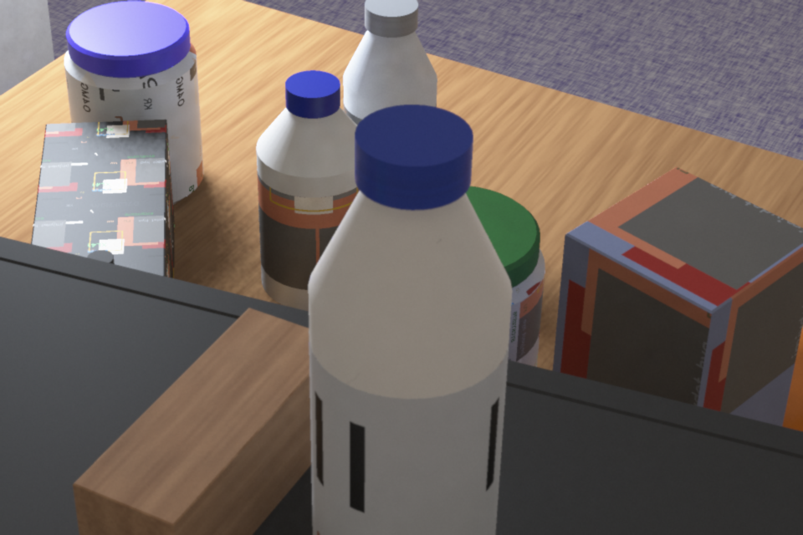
Looking at the bottle at (408, 340) and the jar at (139, 78), the one further back is the jar.
From the camera's viewpoint, the closer of the block at (211, 441) and the surface at (606, 382) is the block at (211, 441).
From the surface at (24, 17) to the jar at (139, 78) it is 43.4 cm.
